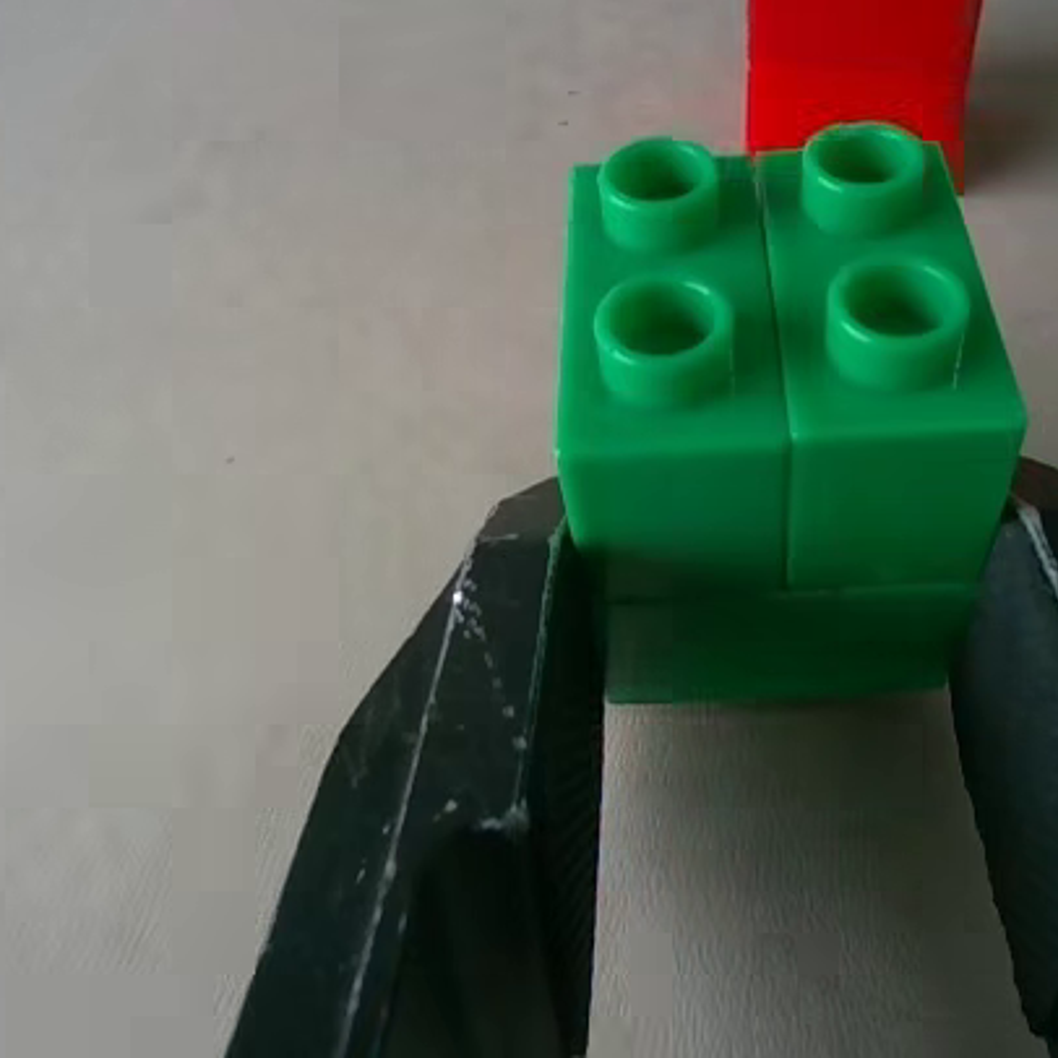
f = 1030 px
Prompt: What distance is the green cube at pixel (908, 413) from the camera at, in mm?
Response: 70 millimetres from the camera.

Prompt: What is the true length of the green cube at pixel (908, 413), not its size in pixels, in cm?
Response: Maybe 3.9 centimetres.

